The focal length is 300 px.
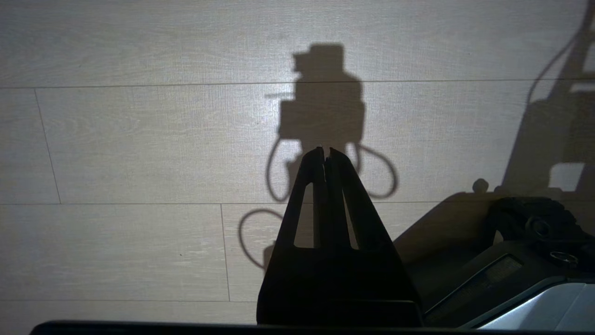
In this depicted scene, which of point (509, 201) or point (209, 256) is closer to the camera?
point (509, 201)

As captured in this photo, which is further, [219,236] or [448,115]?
[219,236]

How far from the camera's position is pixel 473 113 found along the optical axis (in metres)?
0.472

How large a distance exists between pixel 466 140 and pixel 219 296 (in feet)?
1.690

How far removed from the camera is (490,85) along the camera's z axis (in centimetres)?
46.1

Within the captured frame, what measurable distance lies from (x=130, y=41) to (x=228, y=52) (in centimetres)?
15.2

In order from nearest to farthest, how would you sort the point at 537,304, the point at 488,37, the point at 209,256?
1. the point at 537,304
2. the point at 488,37
3. the point at 209,256

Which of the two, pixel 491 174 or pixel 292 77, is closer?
pixel 292 77

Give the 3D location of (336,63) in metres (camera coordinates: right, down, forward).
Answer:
(0.058, -0.166, 0.458)

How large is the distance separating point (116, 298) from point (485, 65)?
0.768 meters

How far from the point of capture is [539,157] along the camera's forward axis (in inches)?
19.14

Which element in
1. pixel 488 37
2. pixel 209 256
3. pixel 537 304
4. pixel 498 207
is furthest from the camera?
pixel 209 256

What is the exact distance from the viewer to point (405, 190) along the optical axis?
1.661ft

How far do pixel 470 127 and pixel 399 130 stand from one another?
0.114m

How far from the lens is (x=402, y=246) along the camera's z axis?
1.741ft

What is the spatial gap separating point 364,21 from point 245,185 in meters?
0.314

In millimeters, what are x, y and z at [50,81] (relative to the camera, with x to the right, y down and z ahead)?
(-395, -145, 476)

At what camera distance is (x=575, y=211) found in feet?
1.659

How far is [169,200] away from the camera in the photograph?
52.1cm

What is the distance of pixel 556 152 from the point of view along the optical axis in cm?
48.4

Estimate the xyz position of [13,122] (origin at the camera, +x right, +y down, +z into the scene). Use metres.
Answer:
(-0.473, -0.084, 0.496)

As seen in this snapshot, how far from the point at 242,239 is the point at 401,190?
28.7 centimetres

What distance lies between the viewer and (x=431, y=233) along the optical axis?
52.3cm
